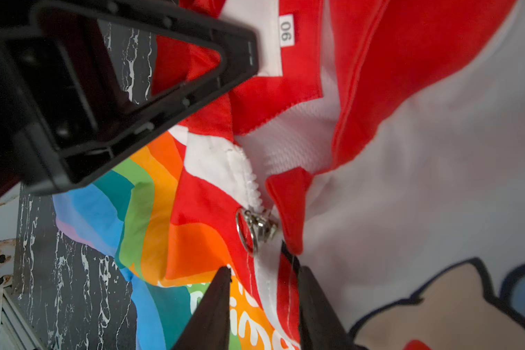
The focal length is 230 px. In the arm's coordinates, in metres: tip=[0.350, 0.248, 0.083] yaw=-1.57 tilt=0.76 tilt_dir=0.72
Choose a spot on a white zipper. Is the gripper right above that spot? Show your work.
White zipper: pixel (266, 280)
Going straight down, the gripper lands at: (271, 274)
Error right in the picture ≈ -0.002 m
Error up in the picture ≈ -0.003 m
Picture right, in the arm's axes = (cos(yaw), sin(yaw)) = (cos(-1.57), sin(-1.57)) = (0.001, -1.000)
Picture up, in the arm's axes = (-sin(yaw), cos(yaw)) = (1.000, 0.001)
Move = error right × picture right + error up × picture up = -0.002 × (0.001, -1.000) + (-0.003) × (1.000, 0.001) = (-0.003, 0.002) m
Goal = tip + move = (0.350, 0.248) + (-0.003, 0.002) = (0.347, 0.250) m
Distance to move = √((-0.003)² + 0.002²) = 0.004 m
Lined up (within 0.02 m)? 0.004 < 0.02, so yes
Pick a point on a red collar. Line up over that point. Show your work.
Red collar: pixel (286, 88)
Going straight down, the gripper lands at: (271, 274)
Error right in the picture ≈ 0.010 m
Error up in the picture ≈ 0.072 m
Picture right, in the arm's axes = (cos(yaw), sin(yaw)) = (cos(-1.57), sin(-1.57)) = (0.001, -1.000)
Picture up, in the arm's axes = (-sin(yaw), cos(yaw)) = (1.000, 0.001)
Move = error right × picture right + error up × picture up = 0.010 × (0.001, -1.000) + 0.072 × (1.000, 0.001) = (0.072, -0.010) m
Goal = tip + move = (0.350, 0.248) + (0.072, -0.010) = (0.422, 0.238) m
Distance to move = √(0.072² + (-0.010)²) = 0.073 m
Lined up before moving (within 0.02 m)? 0.073 ≥ 0.02, so no
